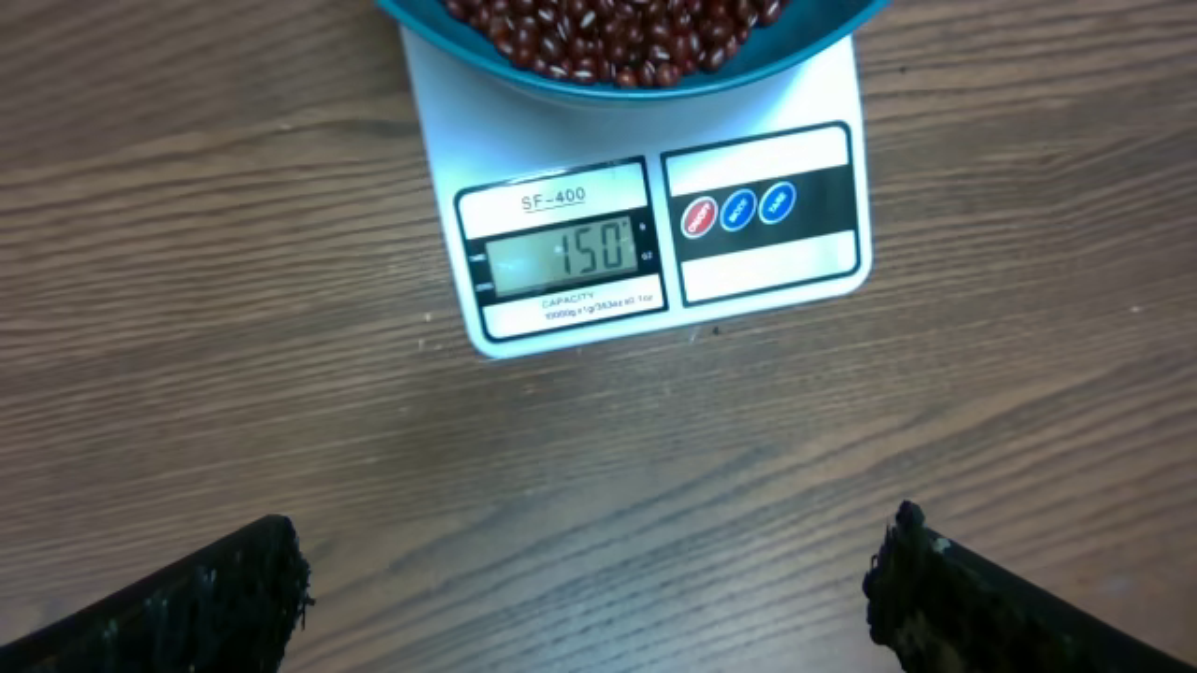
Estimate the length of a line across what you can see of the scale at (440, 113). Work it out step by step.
True size ≈ 15.3 cm
Edge pixels: (436, 195), (865, 162)
Size in the image = √((865 − 436)² + (195 − 162)²) = 430 px
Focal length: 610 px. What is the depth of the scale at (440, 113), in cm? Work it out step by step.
Depth = focal length × true size ÷ size in the image = 610 × 15.3 ÷ 430 = 21.7 cm
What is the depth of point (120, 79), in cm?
22.2
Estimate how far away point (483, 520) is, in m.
0.24
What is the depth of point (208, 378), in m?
0.23
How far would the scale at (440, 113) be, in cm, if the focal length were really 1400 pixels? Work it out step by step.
Depth = focal length × true size ÷ size in the image = 1400 × 15.3 ÷ 430 = 49.8 cm
